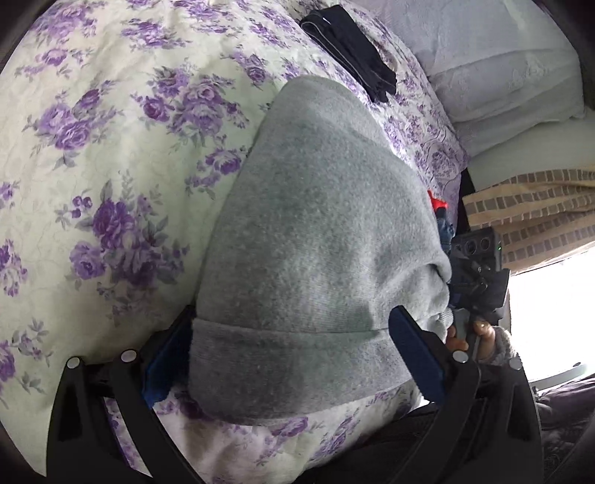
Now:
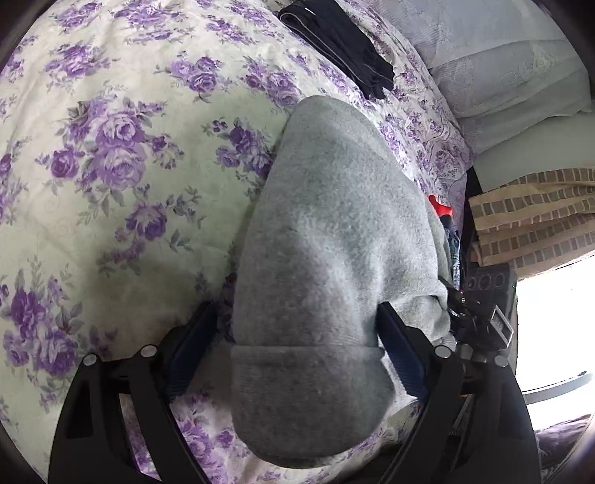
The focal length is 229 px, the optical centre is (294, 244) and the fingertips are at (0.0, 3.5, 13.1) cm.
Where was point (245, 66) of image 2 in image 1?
[283, 66]
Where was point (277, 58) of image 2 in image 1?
[305, 62]
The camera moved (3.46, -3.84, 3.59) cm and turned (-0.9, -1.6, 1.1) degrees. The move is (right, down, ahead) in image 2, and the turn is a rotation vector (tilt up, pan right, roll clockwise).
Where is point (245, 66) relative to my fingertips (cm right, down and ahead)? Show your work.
Same point in image 1: (283, 66)
Lens distortion: too large to triangulate
Estimated depth ≈ 15.6 cm
Right of the camera ≈ -4.4 cm
Down from the camera ≈ -16.0 cm
Offset = (right, down, depth) - fingertips = (-4.4, -16.0, 15.6) - (0.0, 3.5, 13.1) = (-4.4, -19.5, 2.5) cm
Between the fingers? no
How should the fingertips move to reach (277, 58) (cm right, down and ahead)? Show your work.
Same point in image 1: (305, 62)
Lens distortion: too large to triangulate
Estimated depth ≈ 19.0 cm
Right of the camera ≈ -1.9 cm
Down from the camera ≈ -20.5 cm
Offset = (right, down, depth) - fingertips = (-1.9, -20.5, 19.0) - (0.0, 3.5, 13.1) = (-1.9, -24.0, 5.9) cm
Between the fingers? no
